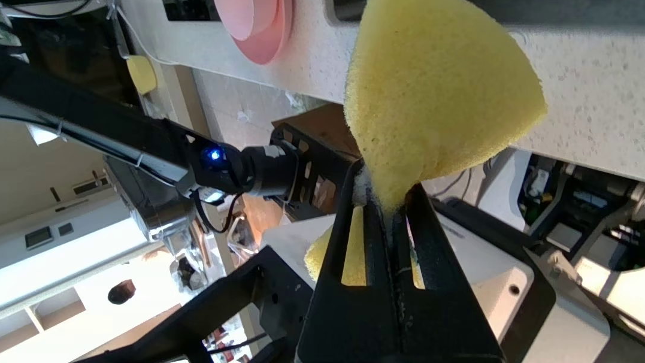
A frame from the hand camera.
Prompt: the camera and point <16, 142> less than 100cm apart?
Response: Nope

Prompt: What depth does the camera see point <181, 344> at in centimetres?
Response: 31cm

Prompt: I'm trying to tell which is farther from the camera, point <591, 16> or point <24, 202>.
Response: Point <24, 202>

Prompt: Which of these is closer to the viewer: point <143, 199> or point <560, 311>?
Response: Point <560, 311>

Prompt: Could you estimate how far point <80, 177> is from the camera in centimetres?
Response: 322cm

